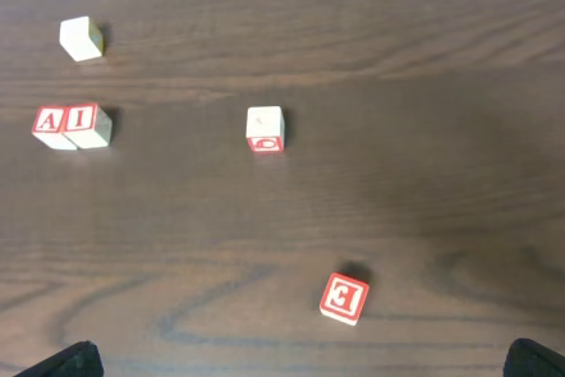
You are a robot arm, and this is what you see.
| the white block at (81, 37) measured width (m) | 0.042 |
